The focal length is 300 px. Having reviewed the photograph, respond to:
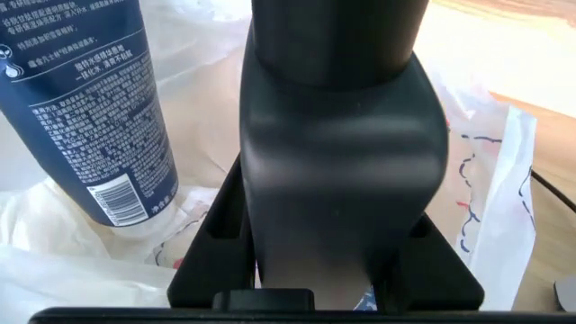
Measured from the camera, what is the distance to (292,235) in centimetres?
6.5

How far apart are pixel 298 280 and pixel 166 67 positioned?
0.178 m

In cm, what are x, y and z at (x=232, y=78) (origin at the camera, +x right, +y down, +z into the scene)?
(-5.2, -7.7, 28.1)

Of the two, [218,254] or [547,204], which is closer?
[218,254]

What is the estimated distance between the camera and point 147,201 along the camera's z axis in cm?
19.1

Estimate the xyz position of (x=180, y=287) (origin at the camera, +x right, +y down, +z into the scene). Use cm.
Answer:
(-2.4, 2.9, 6.7)

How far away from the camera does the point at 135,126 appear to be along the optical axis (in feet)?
0.550

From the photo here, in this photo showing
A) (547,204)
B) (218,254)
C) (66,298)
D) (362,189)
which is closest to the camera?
(362,189)

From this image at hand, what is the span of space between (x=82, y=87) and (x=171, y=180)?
0.291 feet

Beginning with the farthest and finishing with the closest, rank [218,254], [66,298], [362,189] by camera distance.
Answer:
1. [66,298]
2. [218,254]
3. [362,189]

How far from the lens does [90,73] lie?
0.139 metres

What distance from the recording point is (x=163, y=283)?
18.4 cm

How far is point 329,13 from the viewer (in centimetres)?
4.5

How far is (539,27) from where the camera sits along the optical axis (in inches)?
14.40

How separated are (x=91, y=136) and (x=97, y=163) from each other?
0.64 inches

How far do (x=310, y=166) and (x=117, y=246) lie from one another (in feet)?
0.630

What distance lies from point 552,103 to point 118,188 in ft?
1.724

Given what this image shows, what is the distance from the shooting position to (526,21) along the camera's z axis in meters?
0.368

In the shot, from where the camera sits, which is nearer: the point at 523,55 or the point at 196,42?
the point at 196,42

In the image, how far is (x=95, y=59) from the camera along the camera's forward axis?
0.459ft

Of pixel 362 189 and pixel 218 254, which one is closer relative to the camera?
pixel 362 189

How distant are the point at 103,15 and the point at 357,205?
15.2 cm

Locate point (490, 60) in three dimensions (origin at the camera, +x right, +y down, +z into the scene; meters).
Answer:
(0.283, -0.137, 0.409)
